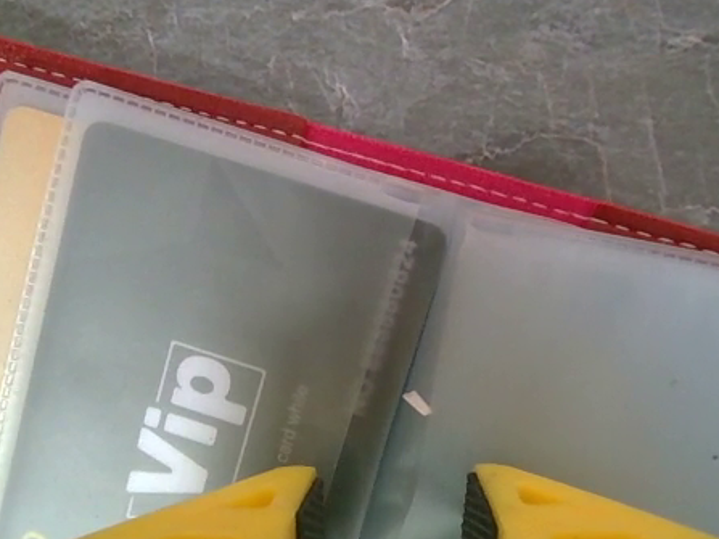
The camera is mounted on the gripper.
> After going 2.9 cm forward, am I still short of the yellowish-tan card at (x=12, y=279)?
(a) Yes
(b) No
b
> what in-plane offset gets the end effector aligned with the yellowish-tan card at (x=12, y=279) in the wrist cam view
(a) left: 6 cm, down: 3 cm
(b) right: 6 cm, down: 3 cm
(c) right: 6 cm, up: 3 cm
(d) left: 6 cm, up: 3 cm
d
